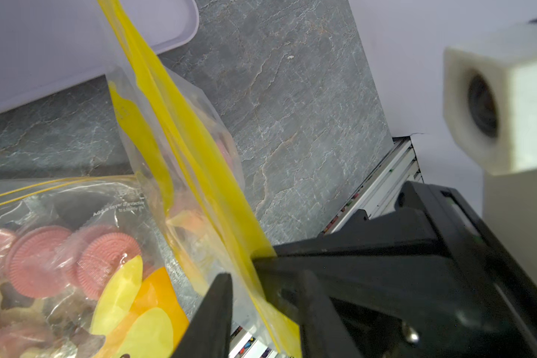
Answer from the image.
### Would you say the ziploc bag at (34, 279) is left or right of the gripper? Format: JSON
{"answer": "left"}

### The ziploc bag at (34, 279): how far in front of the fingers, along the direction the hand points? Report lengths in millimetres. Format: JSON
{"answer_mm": 53}

